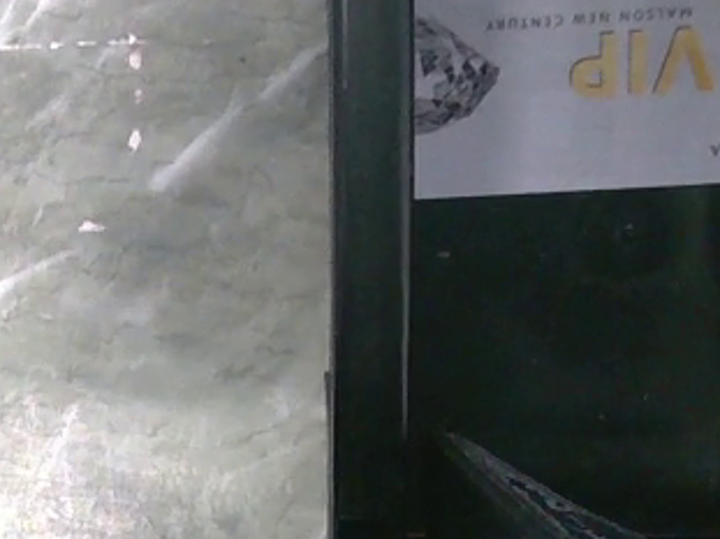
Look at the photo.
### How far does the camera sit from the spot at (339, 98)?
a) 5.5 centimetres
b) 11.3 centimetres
b) 11.3 centimetres

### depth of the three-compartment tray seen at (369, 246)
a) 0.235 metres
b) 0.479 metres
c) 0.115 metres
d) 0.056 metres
c) 0.115 metres

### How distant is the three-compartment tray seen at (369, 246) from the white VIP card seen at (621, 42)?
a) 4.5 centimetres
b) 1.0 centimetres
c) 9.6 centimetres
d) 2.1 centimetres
c) 9.6 centimetres

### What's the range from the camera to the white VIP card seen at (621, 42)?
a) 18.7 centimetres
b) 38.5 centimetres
a) 18.7 centimetres

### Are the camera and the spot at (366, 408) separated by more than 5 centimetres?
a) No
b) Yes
b) Yes

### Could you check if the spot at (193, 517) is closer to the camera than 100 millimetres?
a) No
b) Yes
a) No

